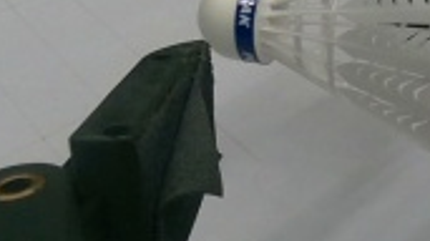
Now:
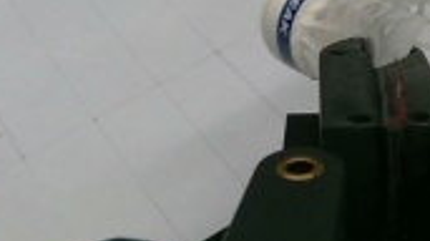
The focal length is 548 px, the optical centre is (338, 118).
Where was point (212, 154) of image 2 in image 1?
hidden
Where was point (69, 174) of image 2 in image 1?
hidden
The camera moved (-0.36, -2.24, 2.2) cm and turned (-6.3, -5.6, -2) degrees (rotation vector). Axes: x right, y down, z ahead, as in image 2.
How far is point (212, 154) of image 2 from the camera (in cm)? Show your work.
Same point in image 1: hidden, so can't triangulate
Depth by eye ≈ 21.5 cm
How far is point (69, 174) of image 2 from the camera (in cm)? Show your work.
Same point in image 1: hidden, so can't triangulate
Depth by eye ≈ 20.7 cm
